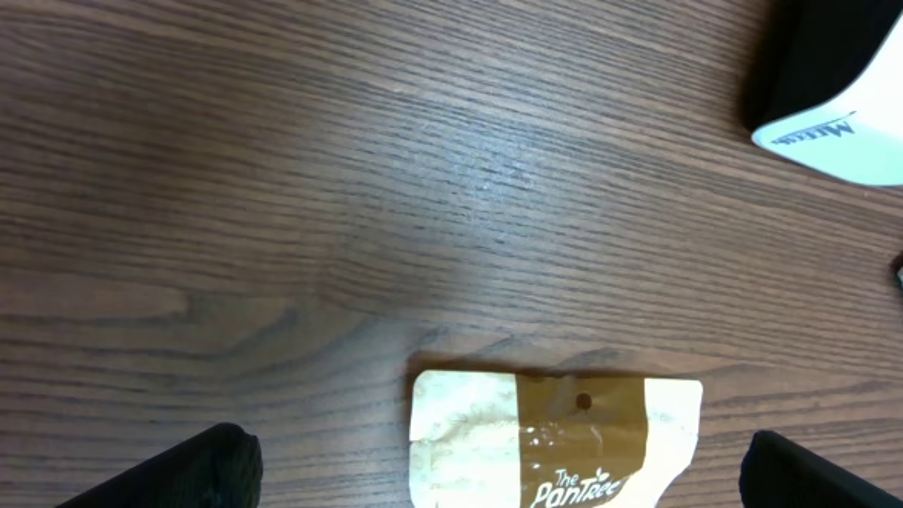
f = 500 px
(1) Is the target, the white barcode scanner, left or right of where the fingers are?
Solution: Right
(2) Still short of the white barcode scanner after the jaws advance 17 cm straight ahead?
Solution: Nope
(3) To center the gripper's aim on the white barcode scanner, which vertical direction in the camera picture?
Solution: Up
